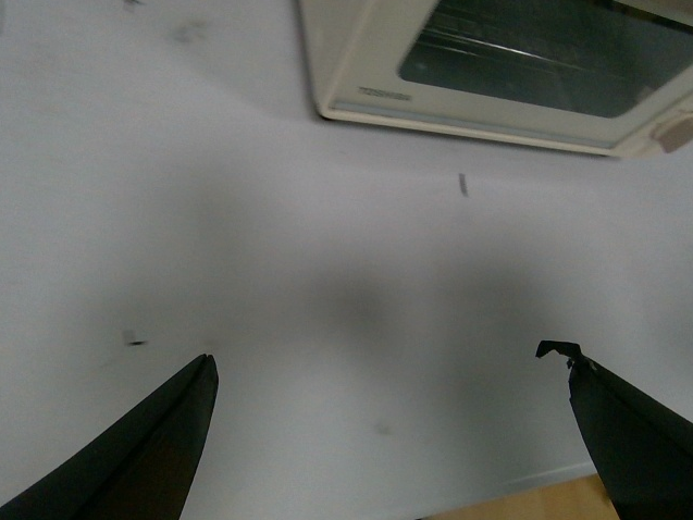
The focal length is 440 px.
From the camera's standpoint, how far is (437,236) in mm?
329

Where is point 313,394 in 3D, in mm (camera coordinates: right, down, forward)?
(-19, 79, 254)

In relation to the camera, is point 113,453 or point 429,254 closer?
point 113,453

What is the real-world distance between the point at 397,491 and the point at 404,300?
0.118m

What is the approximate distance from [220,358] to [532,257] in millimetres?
256

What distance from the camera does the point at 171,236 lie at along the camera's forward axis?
26.3 centimetres

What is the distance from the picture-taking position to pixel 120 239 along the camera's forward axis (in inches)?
9.93

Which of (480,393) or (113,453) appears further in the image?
(480,393)

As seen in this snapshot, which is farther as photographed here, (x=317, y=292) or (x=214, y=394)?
(x=317, y=292)

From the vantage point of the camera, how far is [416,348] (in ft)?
0.946

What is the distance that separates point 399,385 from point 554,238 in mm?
200

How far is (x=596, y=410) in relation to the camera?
0.294 feet

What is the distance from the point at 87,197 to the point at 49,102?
0.234 ft

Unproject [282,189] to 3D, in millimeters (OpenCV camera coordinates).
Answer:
(-44, -48, 301)

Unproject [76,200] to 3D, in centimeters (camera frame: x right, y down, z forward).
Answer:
(-15.8, -3.5, 25.2)

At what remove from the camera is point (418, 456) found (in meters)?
0.262

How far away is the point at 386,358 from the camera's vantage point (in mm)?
278

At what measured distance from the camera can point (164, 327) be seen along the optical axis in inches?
9.46

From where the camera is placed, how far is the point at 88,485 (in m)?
0.062

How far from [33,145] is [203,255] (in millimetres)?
119

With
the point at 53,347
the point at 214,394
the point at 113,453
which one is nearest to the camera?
the point at 113,453

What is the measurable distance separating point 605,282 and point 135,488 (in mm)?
403

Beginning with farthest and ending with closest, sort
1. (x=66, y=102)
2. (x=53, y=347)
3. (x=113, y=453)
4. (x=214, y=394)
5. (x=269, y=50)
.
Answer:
(x=269, y=50), (x=66, y=102), (x=53, y=347), (x=214, y=394), (x=113, y=453)
